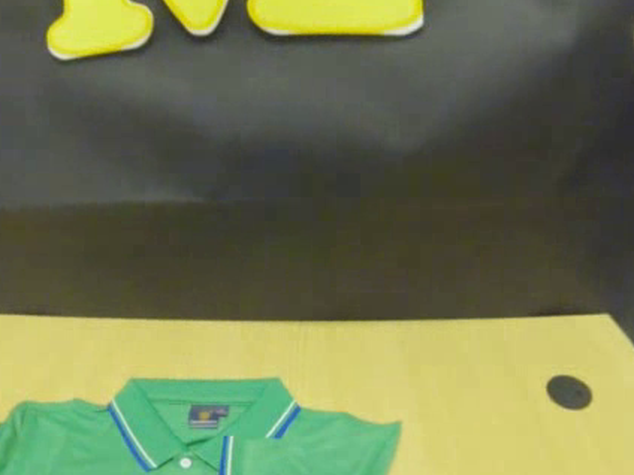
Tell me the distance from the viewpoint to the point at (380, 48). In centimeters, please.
38.9cm

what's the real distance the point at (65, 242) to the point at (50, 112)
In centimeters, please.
16.7cm

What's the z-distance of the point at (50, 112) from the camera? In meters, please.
0.408m

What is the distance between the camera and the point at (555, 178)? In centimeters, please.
45.1cm

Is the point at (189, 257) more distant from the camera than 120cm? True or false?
False

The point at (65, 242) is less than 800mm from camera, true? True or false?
True

